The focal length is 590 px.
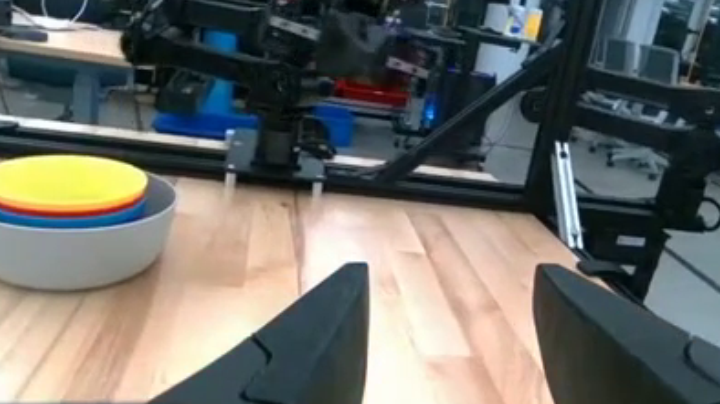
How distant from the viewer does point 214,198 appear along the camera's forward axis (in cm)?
70.5

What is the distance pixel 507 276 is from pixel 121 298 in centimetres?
36.9

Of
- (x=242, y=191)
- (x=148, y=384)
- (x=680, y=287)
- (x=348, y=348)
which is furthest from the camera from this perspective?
(x=680, y=287)

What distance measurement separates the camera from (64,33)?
7.397 feet

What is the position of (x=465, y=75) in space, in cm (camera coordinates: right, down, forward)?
(72.0, -85.8, 397.7)

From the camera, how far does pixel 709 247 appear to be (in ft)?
11.37

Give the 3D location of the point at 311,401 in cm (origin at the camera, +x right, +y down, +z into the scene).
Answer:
(-0.5, 2.3, 6.8)

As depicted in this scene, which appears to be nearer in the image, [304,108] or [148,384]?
[148,384]

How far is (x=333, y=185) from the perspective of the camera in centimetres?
78.9

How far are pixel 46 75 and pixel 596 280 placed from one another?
2.65 metres

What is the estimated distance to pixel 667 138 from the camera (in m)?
0.81

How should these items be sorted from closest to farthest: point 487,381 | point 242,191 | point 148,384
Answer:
point 148,384, point 487,381, point 242,191

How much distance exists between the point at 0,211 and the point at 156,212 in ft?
0.37

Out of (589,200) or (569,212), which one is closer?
(569,212)

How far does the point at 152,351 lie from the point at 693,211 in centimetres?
79.0

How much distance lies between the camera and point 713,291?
2.85 metres

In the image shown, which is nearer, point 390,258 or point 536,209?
point 390,258

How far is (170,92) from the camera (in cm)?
246.9

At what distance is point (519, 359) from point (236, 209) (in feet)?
1.18

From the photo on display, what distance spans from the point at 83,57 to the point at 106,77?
14.91 inches

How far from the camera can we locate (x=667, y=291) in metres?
2.75

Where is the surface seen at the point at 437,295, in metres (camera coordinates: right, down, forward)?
(0.074, 0.087, 0.555)

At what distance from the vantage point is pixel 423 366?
442mm
